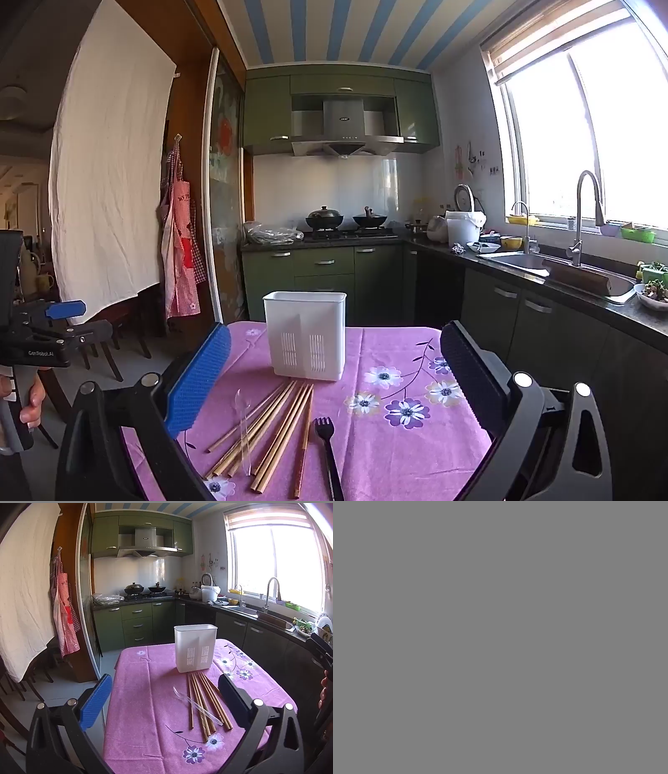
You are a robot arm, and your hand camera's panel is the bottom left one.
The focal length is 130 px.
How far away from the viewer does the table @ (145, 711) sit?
About 30.4 centimeters
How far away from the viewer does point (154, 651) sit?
About 60.4 centimeters
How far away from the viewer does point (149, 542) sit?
About 163.9 centimeters
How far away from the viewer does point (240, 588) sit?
About 142.1 centimeters
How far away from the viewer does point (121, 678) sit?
About 42.7 centimeters
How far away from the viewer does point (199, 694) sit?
About 35.2 centimeters
